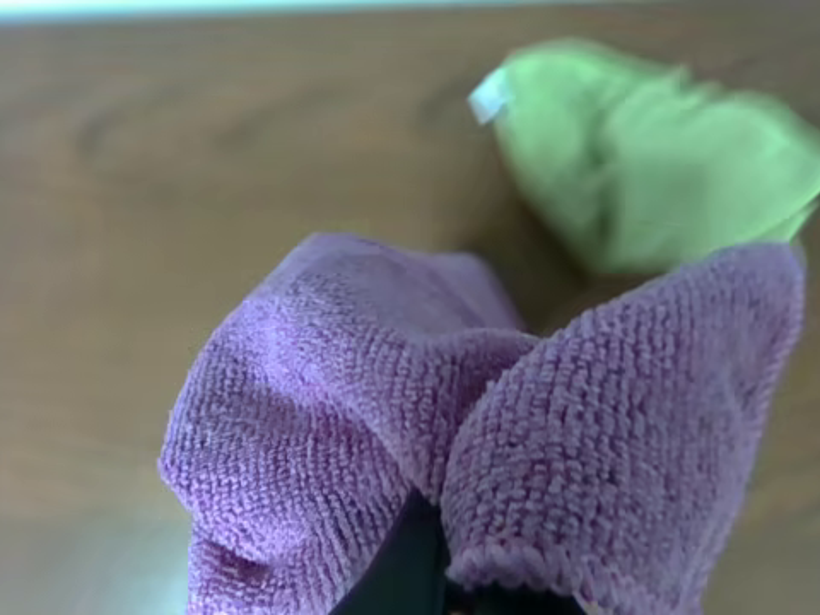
the lime-green cloth width:
127 millimeters
closer to camera (the lime-green cloth vs the small white tag):
the lime-green cloth
longest side of the lime-green cloth:
189 millimeters
